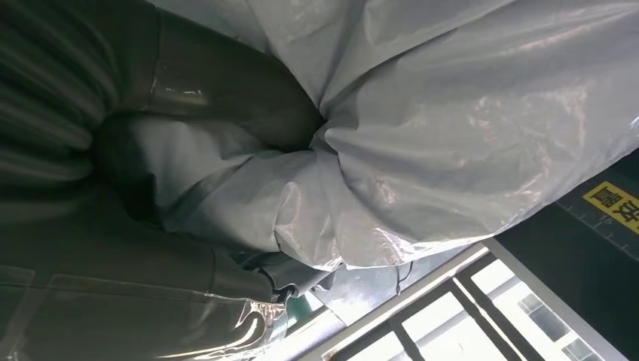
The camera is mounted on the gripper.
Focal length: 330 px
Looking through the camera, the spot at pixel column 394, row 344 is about 293 centimeters away.
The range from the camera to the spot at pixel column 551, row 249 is 24 centimeters.
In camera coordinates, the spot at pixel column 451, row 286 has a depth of 317 centimeters.
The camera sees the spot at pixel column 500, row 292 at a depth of 303 centimeters.
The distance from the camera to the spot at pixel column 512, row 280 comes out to 307 centimeters.
